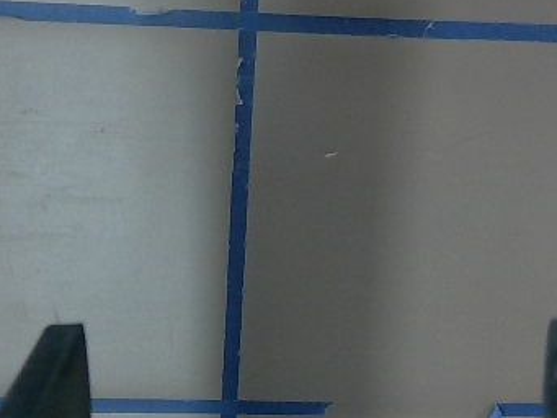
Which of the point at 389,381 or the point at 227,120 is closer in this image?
the point at 227,120

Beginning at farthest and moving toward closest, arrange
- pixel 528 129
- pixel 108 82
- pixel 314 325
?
1. pixel 314 325
2. pixel 528 129
3. pixel 108 82

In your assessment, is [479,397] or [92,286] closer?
[92,286]

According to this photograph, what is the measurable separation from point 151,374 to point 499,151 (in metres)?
0.24

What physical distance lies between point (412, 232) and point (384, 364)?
0.09m

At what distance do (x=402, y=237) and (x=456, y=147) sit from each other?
61mm

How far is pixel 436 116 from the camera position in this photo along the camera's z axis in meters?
0.43

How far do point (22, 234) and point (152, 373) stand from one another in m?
0.12

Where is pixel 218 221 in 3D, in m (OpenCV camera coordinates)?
(-0.035, 0.007, 0.441)

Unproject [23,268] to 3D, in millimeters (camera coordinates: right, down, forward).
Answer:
(-147, 34, 440)

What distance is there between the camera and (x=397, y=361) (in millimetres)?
478

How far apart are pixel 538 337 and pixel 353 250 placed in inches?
5.14

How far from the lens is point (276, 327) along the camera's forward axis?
1.525 ft

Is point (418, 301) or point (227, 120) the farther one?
point (418, 301)

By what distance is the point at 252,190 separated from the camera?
437 mm

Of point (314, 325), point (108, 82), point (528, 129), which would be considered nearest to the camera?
point (108, 82)

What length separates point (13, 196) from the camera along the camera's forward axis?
42.6 cm

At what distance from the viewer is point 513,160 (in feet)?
1.45

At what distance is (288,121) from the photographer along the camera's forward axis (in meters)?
0.43

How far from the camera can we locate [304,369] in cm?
47.5

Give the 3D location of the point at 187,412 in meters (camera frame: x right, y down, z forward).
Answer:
(-0.056, 0.125, 0.478)

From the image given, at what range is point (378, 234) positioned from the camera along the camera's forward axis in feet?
1.48

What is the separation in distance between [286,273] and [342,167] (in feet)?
0.23
